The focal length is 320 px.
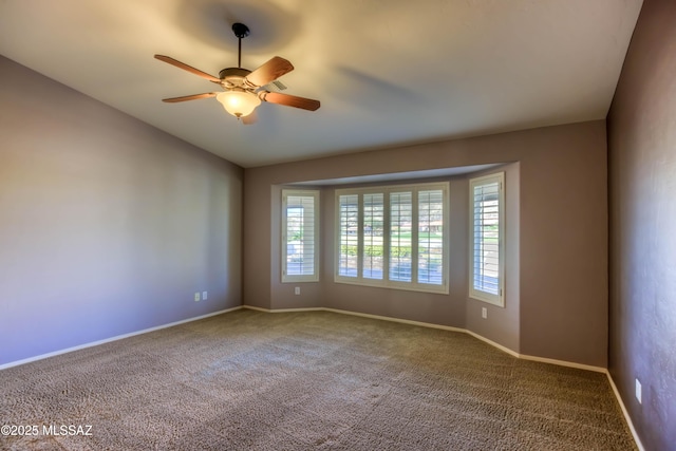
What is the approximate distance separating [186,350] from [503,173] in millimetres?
4210

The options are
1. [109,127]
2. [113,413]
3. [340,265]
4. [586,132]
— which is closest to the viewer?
[113,413]

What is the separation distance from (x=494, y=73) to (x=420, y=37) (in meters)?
0.77

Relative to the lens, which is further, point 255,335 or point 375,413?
point 255,335

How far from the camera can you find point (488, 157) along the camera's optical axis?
3701mm

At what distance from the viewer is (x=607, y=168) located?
306 centimetres

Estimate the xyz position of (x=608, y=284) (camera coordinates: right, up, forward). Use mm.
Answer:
(2577, -563, 3037)

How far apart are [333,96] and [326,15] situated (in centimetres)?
105

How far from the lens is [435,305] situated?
4.54m

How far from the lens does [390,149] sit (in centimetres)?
441

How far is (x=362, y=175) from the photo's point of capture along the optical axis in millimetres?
4652

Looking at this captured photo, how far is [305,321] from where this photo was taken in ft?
15.8

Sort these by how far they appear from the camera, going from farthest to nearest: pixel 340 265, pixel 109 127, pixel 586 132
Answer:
pixel 340 265 > pixel 109 127 > pixel 586 132

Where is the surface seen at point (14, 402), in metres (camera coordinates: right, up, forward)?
(-2.56, -1.40, 2.52)

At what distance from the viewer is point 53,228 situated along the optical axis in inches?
137

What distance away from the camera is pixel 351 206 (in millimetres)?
5277

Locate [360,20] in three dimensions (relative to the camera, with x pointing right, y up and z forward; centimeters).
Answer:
(16, 140, 218)

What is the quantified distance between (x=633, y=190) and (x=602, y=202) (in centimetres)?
104

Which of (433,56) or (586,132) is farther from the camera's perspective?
(586,132)

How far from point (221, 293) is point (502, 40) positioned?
5.05 meters

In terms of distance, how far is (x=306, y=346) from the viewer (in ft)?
12.5

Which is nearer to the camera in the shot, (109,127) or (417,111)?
(417,111)

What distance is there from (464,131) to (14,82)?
15.6ft
